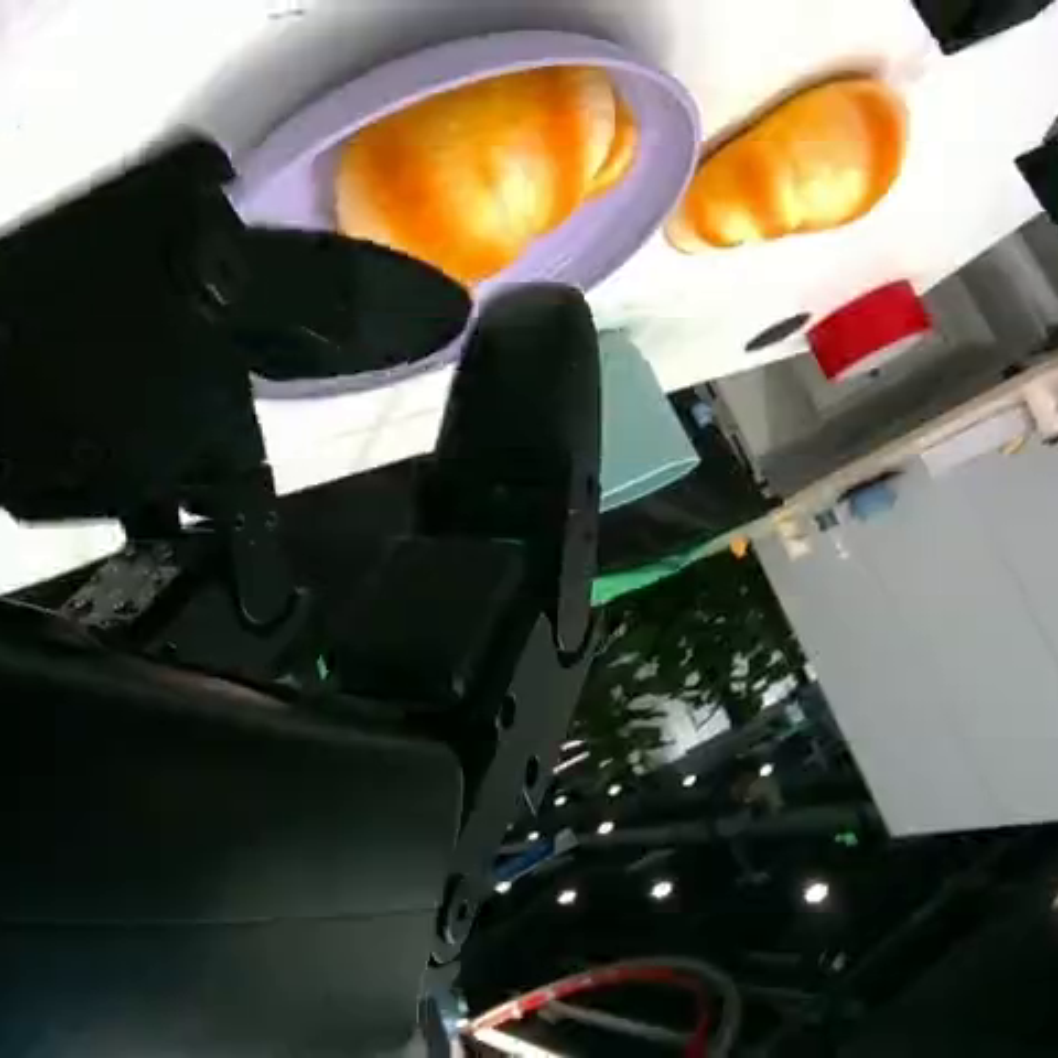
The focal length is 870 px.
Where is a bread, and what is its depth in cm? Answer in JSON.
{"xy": [814, 166], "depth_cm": 35.0}
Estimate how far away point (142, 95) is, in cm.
21.1
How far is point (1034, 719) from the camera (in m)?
2.180
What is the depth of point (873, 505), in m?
2.326
